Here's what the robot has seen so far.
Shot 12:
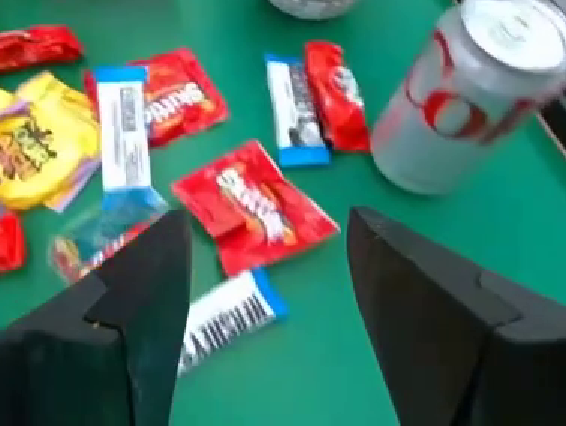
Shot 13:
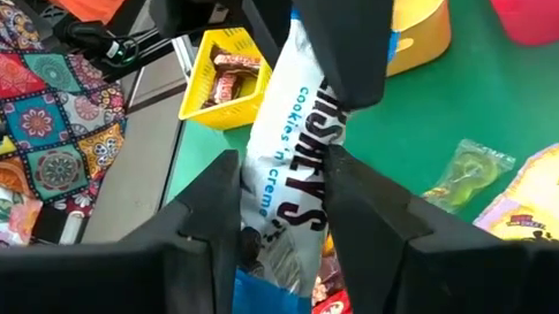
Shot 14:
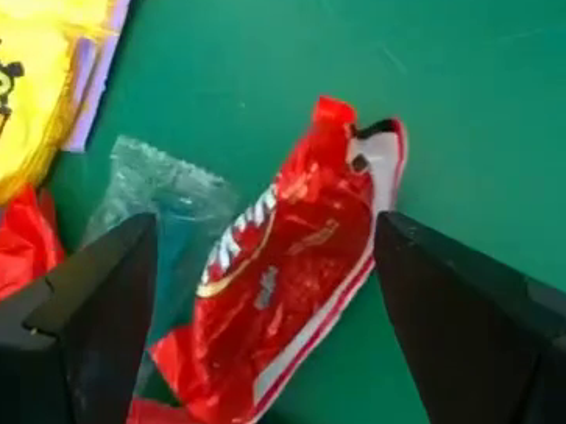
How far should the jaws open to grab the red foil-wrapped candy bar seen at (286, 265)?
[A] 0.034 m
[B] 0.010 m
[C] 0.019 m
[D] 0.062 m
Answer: A
